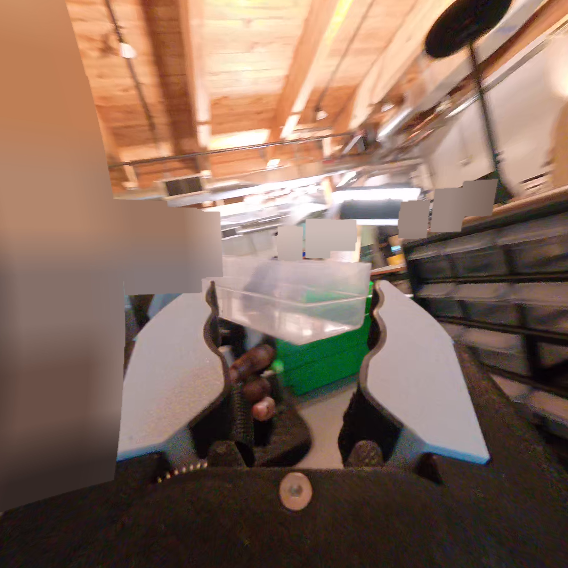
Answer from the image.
the spot at pixel x=230, y=34 distance from viewpoint: 300 cm
distance from the spot at pixel x=517, y=33 to the green bin near x=323, y=358: 565 cm
camera depth of the green bin near x=323, y=358: 48 cm
depth margin the spot at pixel x=273, y=43 over the spot at pixel x=263, y=465: 295 cm
range to the spot at pixel x=330, y=79: 408 cm
